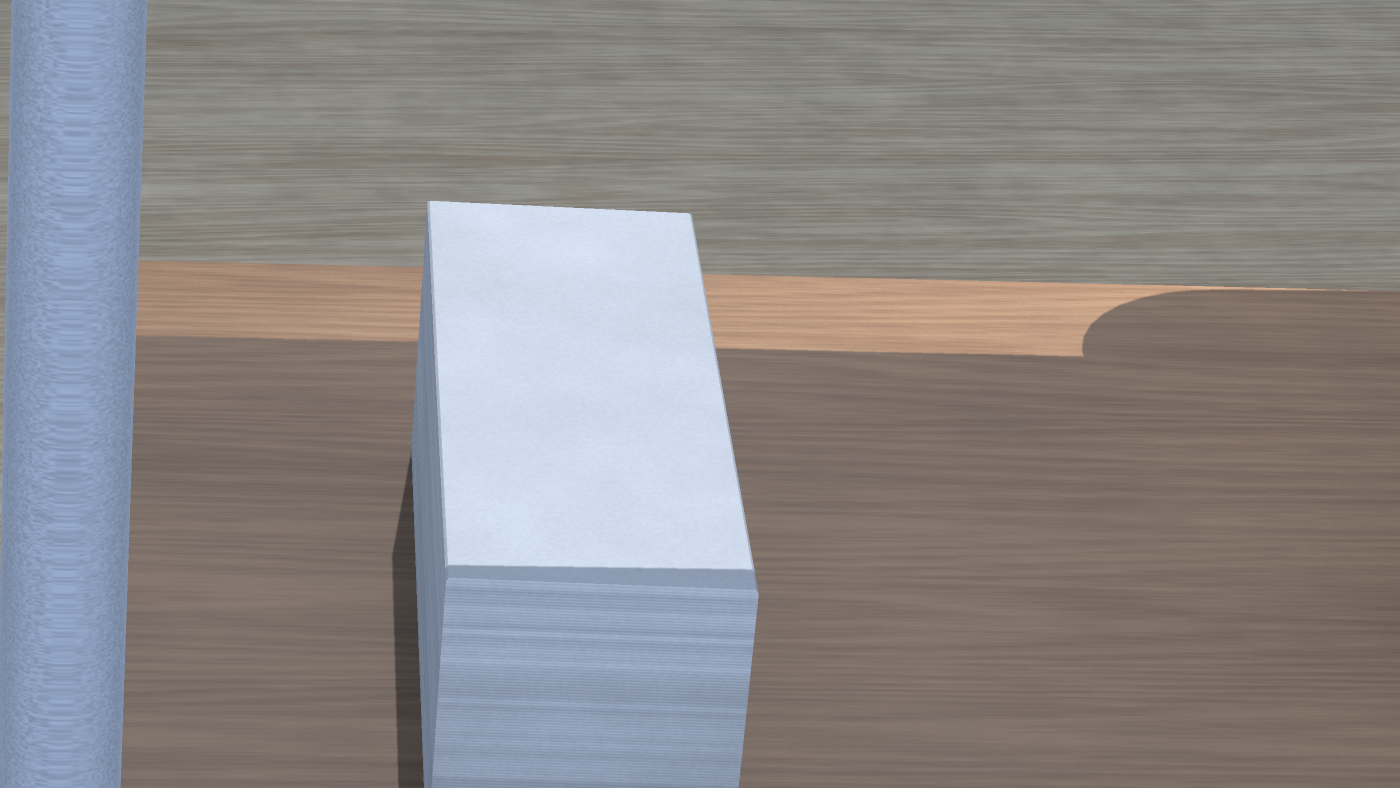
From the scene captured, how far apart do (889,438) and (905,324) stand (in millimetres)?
50

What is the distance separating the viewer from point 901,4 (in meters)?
4.447

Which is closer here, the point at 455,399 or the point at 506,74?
the point at 455,399

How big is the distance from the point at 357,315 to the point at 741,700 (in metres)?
0.202

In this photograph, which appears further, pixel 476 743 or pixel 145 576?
pixel 145 576

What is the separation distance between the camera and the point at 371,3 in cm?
432.8

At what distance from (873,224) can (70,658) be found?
343.1cm

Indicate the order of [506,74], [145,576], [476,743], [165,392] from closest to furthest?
[476,743] → [145,576] → [165,392] → [506,74]

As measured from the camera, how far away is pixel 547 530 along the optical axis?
2.217 feet

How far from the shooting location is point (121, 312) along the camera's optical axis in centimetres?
52.2

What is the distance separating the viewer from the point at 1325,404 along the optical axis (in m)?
0.852

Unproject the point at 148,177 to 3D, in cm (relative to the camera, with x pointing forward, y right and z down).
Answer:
(391.4, -47.7, -18.7)

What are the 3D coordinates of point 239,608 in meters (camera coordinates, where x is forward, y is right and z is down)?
(0.746, -0.076, 0.035)

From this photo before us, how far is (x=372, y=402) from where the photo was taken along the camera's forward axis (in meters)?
0.819

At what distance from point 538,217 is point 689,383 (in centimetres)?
6.6

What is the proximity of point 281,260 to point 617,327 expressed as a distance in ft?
10.048

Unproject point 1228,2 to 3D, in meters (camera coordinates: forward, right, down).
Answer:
(4.530, 0.529, -0.392)

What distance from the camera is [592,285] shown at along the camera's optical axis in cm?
75.6

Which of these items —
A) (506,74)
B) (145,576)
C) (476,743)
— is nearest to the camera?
(476,743)

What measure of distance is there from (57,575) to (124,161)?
0.053m

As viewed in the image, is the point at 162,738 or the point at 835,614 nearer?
the point at 162,738

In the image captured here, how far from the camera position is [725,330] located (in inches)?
33.82

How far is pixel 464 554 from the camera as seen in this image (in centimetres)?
66.7
